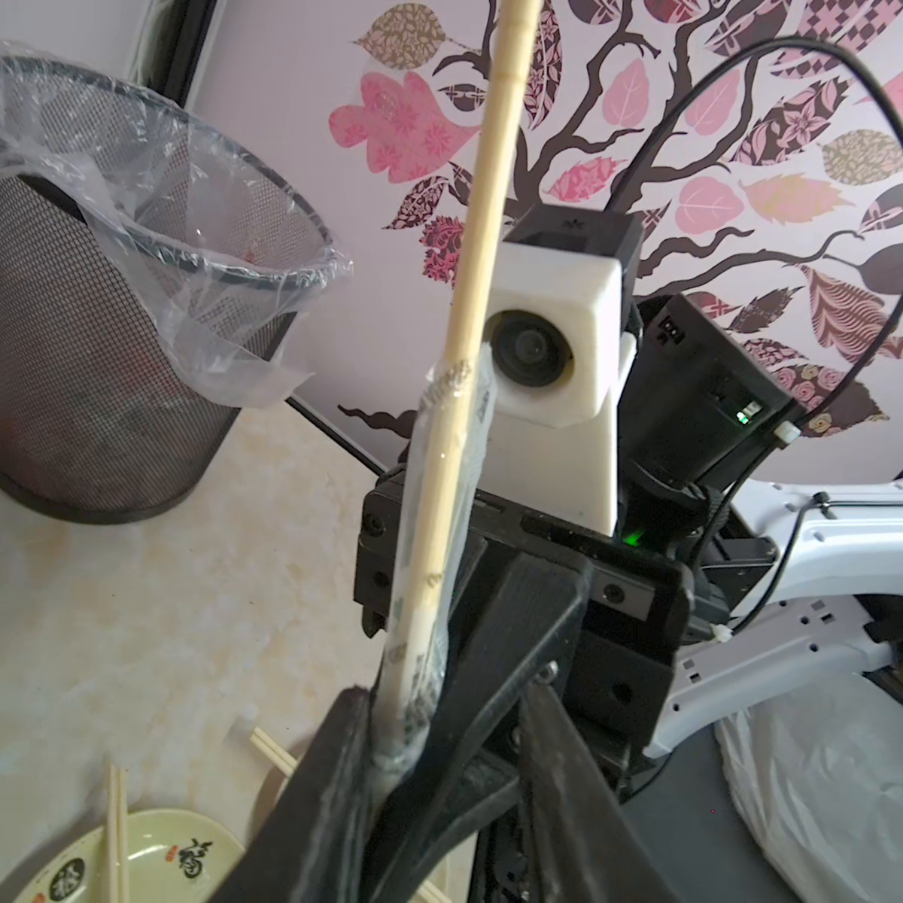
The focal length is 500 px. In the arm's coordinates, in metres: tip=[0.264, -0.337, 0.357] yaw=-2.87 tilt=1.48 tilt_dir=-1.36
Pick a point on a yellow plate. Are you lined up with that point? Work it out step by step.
Yellow plate: at (185, 851)
Spot straight below the gripper: (422, 733)
Offset right in the image ≈ 0.018 m, after correcting for the viewing angle (in raw pixels, the point is left of the landing spot)
Offset up in the image ≈ 0.083 m, after correcting for the viewing angle (in raw pixels, the point is below the landing spot)
Image right, in the arm's axes = (cos(yaw), sin(yaw)) = (cos(-2.87), sin(-2.87)) = (-0.963, -0.268)
Image up, in the arm's axes = (-sin(yaw), cos(yaw)) = (0.268, -0.963)
Move = offset right × image right + offset up × image up = 0.018 × (-0.963, -0.268) + 0.083 × (0.268, -0.963) = (0.005, -0.085) m
New position = tip + move = (0.264, -0.337) + (0.005, -0.085) = (0.269, -0.422) m
Length of the move = √(0.005² + (-0.085)²) = 0.085 m
Lined up (within 0.02 m)? 0.085 ≥ 0.02, so no
